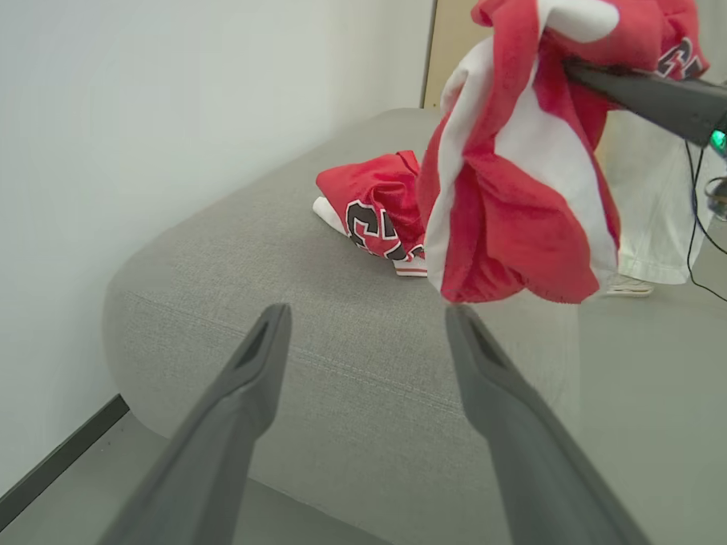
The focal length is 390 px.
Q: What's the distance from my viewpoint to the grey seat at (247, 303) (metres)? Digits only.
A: 0.399
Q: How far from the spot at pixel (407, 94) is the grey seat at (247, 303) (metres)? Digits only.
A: 1.351
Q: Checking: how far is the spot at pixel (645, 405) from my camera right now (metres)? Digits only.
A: 0.746
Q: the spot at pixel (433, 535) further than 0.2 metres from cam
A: Yep
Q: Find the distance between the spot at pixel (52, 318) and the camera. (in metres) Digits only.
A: 0.507
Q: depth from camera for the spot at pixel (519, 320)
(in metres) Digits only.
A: 0.384
